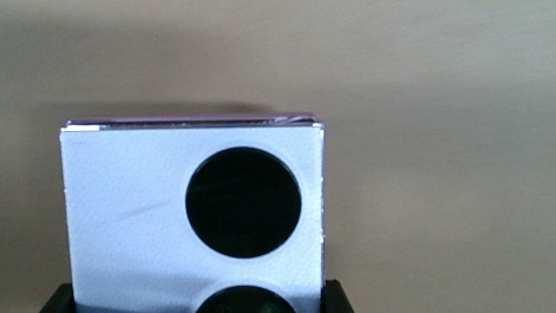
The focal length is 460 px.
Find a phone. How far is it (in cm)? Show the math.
Position in the image: (197, 235)
Endpoints: (70, 255), (322, 255)
Size in pixels = 322 - 70 = 252 px
True size: about 7.2 cm
Distance from the camera = focal length * true size / size in pixels = 460 * 7.2 / 252 = 13.1 cm
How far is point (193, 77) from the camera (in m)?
0.16
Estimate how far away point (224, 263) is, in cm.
12.7
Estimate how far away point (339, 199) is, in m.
0.17
